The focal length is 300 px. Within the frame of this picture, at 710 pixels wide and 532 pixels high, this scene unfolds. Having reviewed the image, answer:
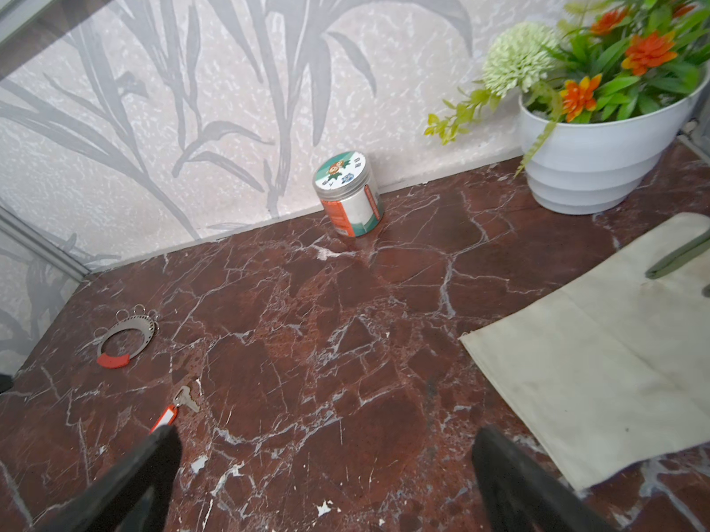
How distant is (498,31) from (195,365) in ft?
1.86

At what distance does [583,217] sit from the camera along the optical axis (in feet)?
1.19

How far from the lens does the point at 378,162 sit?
51.1cm

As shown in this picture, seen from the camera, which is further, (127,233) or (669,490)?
(127,233)

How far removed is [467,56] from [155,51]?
42.3 cm

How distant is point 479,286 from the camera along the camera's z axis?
0.35 meters

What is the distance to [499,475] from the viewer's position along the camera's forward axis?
0.08 meters

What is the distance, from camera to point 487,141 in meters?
0.48

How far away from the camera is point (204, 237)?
2.108 ft

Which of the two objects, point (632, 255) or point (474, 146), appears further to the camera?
point (474, 146)

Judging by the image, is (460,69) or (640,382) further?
(460,69)

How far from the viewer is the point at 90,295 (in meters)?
0.62

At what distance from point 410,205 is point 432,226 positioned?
57 millimetres

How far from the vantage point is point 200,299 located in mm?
489

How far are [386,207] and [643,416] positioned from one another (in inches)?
13.38

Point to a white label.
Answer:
[165,417]

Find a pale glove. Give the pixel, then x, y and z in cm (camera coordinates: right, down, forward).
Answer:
(598, 359), at (19.7, 7.2, 26.8)

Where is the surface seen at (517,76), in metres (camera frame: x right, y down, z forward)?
(0.154, -0.172, 0.311)

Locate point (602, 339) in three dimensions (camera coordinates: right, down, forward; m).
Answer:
(0.205, 0.058, 0.275)
